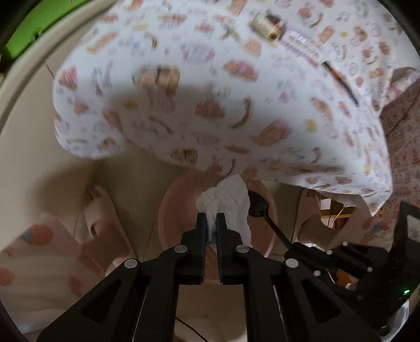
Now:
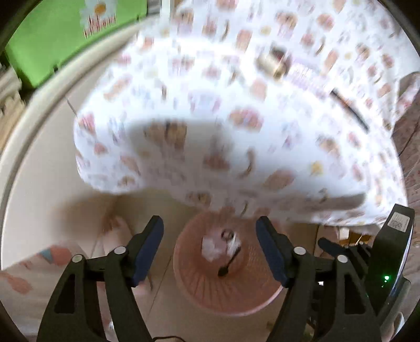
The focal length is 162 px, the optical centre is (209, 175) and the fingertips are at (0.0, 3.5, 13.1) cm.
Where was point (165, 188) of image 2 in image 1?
[149, 145]
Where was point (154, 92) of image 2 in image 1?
[144, 42]
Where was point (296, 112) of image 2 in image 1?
[290, 72]
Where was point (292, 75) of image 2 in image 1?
[286, 41]
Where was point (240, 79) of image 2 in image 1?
[234, 36]
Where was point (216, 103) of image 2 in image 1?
[211, 53]
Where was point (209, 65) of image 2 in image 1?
[202, 22]
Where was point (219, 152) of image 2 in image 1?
[215, 96]
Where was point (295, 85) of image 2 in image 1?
[289, 49]
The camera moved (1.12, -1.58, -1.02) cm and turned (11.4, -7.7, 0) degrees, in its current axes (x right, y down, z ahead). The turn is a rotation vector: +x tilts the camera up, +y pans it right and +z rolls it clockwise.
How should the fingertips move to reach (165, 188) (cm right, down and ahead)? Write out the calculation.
Same point in image 1: (149, 145)
Lens distortion: too large to triangulate
Depth by eye ≈ 22.0 cm
Right of the camera = (x - centre x) × depth / focal length = (165 - 209) × 22.0 / 162 = -6.0 cm
Down from the camera = (y - centre y) × depth / focal length = (188 - 175) × 22.0 / 162 = 1.8 cm
Offset = (right, down, depth) - fingertips = (-6.0, 1.8, 22.0) - (0.0, 3.5, 13.1) = (-6.0, -1.7, 8.9) cm
Between the fingers? no
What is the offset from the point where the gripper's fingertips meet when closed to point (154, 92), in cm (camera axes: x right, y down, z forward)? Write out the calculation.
Same point in image 1: (144, 42)
Lens distortion: too large to triangulate
Depth by eye ≈ 14.5 cm
Right of the camera ≈ -5.7 cm
Down from the camera ≈ -8.6 cm
Offset = (right, down, depth) - fingertips = (-5.7, -8.6, 14.5) - (0.0, 3.5, 13.1) = (-5.7, -12.1, 1.4) cm
Between the fingers? no
